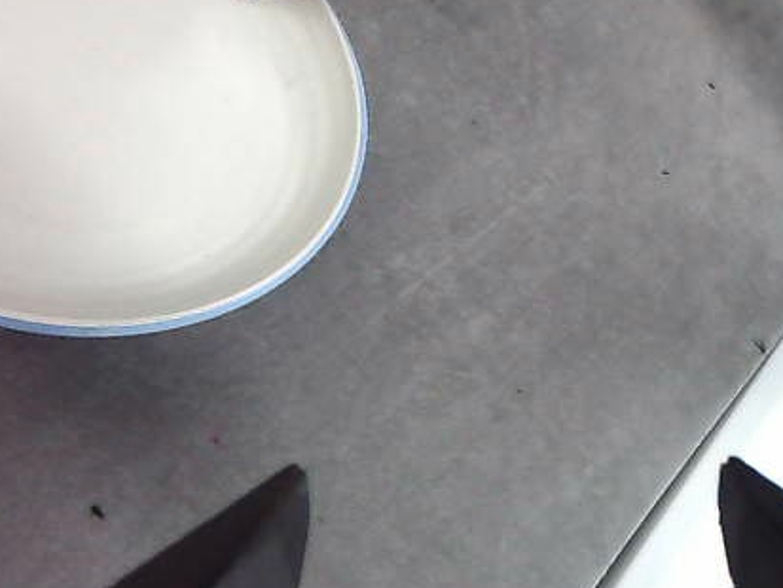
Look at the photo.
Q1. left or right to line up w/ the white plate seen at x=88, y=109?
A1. left

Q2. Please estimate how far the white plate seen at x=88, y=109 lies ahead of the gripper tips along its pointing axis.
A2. 7.9 in

